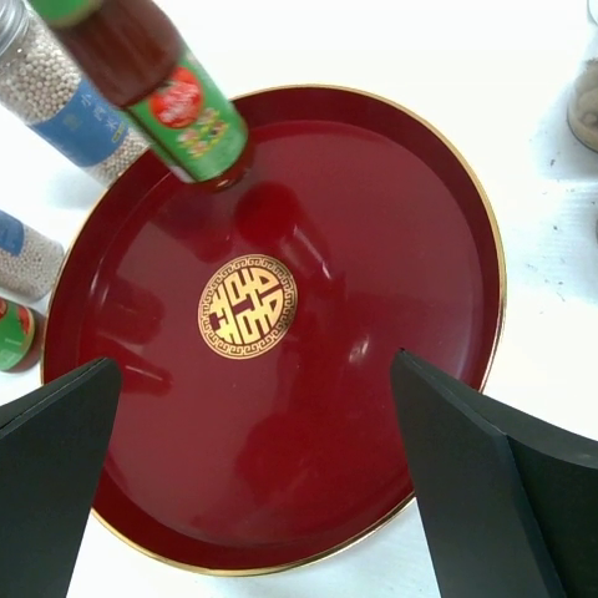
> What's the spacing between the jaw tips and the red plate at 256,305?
approx. 162 mm
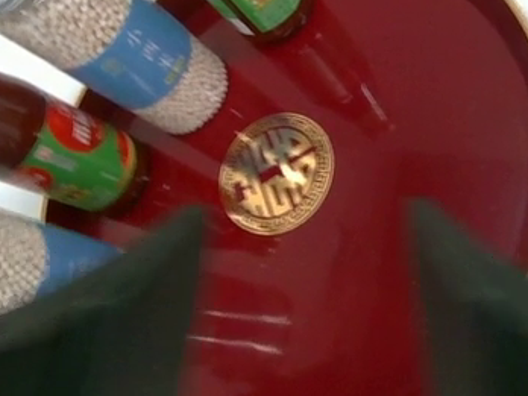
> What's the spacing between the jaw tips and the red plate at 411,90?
approx. 177 mm
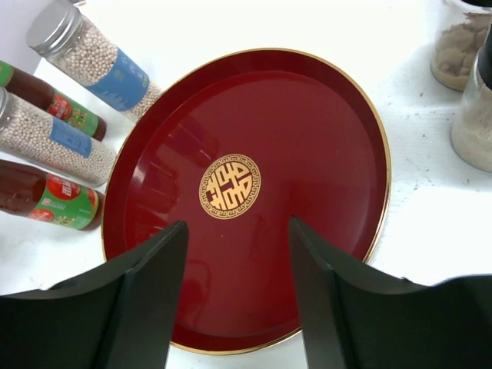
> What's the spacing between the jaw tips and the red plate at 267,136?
approx. 176 mm
